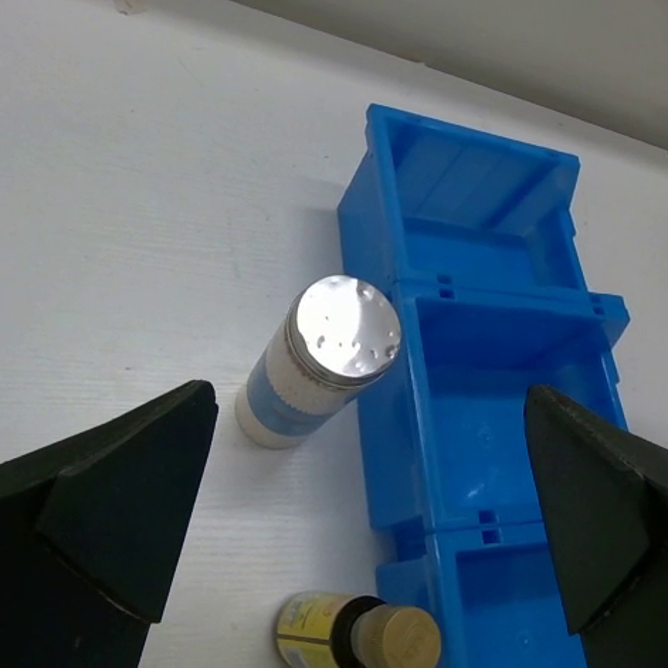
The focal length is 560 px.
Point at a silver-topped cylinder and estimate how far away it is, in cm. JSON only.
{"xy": [335, 342], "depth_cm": 27.5}
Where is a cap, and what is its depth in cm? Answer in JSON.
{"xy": [392, 636], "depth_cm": 22.6}
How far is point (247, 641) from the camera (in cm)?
33.7
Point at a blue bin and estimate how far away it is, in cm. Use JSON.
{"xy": [448, 203], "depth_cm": 52.3}
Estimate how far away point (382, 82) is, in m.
0.607
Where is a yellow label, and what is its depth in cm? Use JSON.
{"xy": [307, 619], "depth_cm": 29.8}
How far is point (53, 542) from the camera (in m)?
0.081
